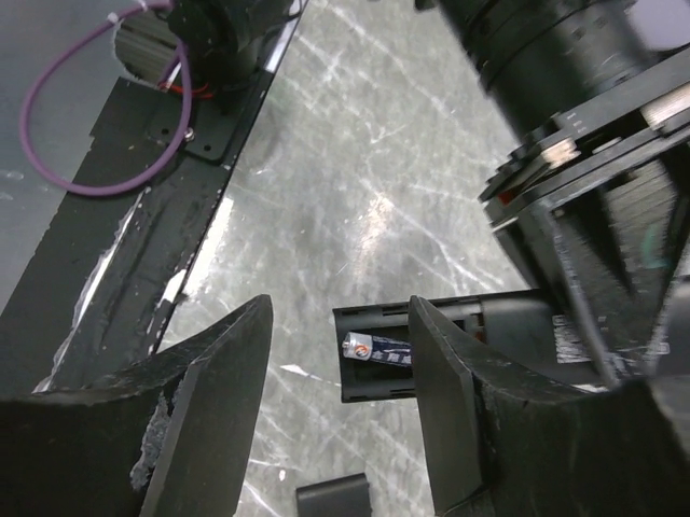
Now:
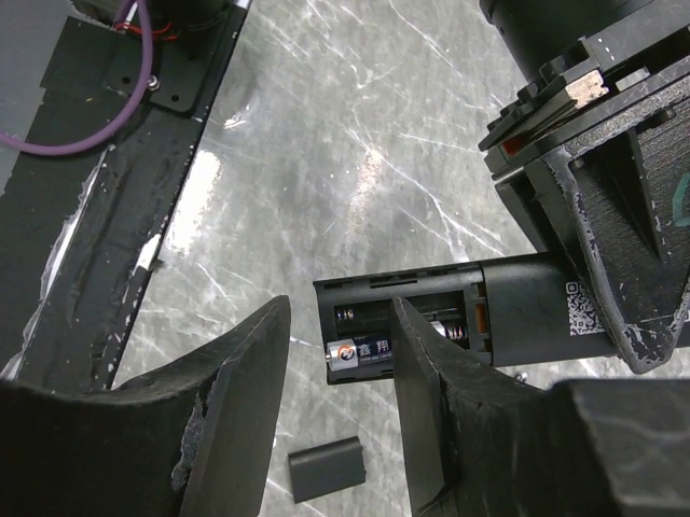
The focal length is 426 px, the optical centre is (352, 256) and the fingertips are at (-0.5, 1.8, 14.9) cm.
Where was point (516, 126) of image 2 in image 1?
[508, 181]
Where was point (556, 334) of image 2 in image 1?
[546, 361]
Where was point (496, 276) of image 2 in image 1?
[493, 308]
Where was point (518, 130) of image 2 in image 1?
[510, 185]
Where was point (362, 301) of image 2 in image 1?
[375, 326]
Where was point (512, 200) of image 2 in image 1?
[508, 245]
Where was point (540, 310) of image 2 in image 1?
[531, 339]
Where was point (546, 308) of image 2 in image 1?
[536, 338]
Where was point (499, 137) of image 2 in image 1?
[495, 190]
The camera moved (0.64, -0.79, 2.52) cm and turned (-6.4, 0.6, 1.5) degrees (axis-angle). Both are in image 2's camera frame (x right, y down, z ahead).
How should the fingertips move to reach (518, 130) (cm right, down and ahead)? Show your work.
Match in image 1: (510, 185)
Lens distortion: small, but the point shifts too little to triangulate reliably
Estimated depth ≈ 14.0 cm
Right of the camera = (x - centre x) × depth / focal length = (518 - 352) × 14.0 / 426 = 5.5 cm
Down from the camera = (y - centre y) × depth / focal length = (130 - 256) × 14.0 / 426 = -4.1 cm
Offset = (right, down, depth) - fingertips = (5.5, -4.1, 14.0) - (-0.5, 1.8, 14.9) = (6.0, -5.9, -0.9) cm
Between the fingers? no
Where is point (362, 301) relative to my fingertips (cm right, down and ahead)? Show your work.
Match in image 1: (375, 326)
Lens distortion: small
Without the rotation = (375, 326) rotated by (6.4, -0.6, -1.5) degrees = (371, 277)
Disparity in y = 277 - 301 = -24 px
Pixels from centre = 277 - 256 = 21 px
Depth = (focal length × move down - pixels from centre × move ahead) / disparity = (426 × (-0.79) - 21 × 2.52) / (-24) = (-336.54 - 52.92) / (-24) = -389.46 / (-24) = 16.2 cm
Right of the camera = (x - centre x) × depth / focal length = (362 - 352) × 16.2 / 426 = 0.4 cm
Down from the camera = (y - centre y) × depth / focal length = (301 - 256) × 16.2 / 426 = 1.7 cm
Offset = (right, down, depth) - fingertips = (0.4, 1.7, 16.2) - (-0.5, 1.8, 14.9) = (0.9, -0.1, 1.3) cm
Between the fingers? maybe
